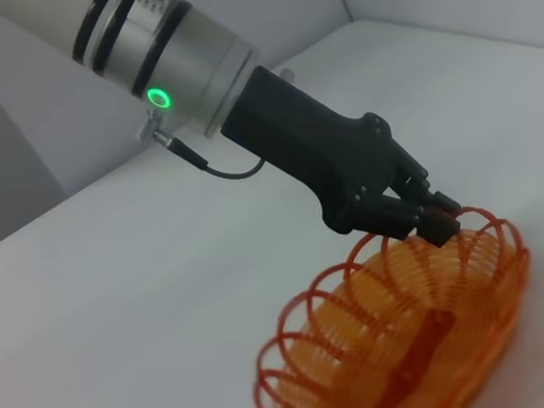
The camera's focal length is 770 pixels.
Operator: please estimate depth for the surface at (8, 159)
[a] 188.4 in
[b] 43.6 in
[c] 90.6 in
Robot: [b]
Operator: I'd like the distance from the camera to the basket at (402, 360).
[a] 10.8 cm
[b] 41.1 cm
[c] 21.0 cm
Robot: [b]
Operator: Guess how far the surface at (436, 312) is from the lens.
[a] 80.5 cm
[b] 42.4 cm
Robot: [b]
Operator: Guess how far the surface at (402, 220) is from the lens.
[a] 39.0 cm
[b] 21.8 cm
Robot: [a]
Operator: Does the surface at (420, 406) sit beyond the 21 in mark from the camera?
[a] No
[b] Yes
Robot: [a]
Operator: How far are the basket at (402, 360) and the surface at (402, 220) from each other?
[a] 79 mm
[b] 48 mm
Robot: [a]
